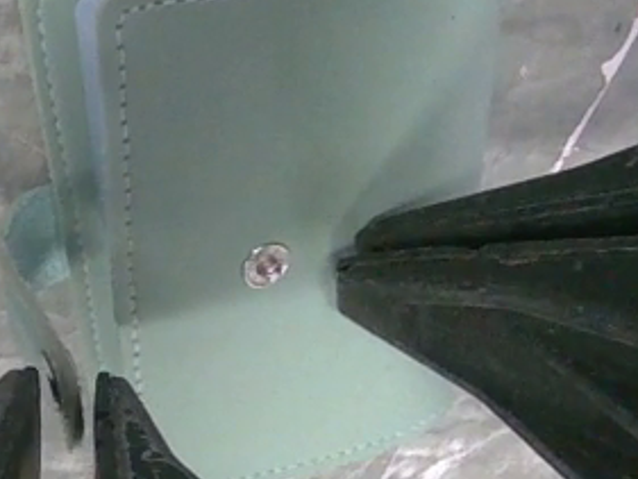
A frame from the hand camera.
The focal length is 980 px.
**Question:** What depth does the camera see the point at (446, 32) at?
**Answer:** 160 millimeters

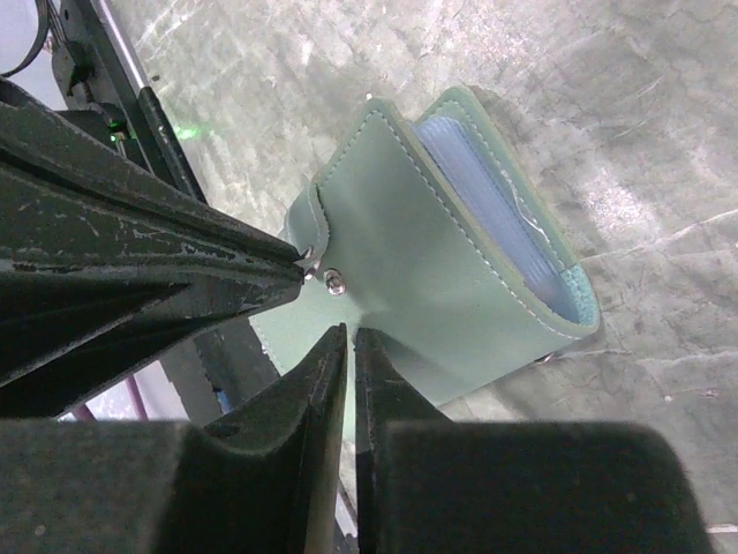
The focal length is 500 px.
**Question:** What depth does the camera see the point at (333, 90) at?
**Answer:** 173 millimeters

